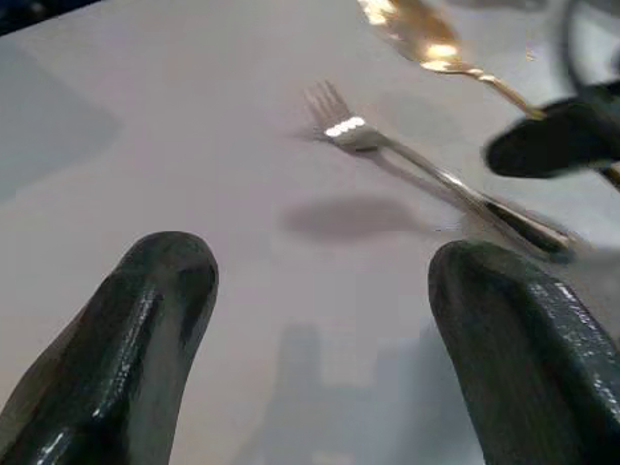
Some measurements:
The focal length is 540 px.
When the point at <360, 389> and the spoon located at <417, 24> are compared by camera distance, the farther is the spoon located at <417, 24>.
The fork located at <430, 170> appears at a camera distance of 30.3 cm.
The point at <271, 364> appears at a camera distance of 22.0 cm.
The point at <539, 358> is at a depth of 6.8 cm.
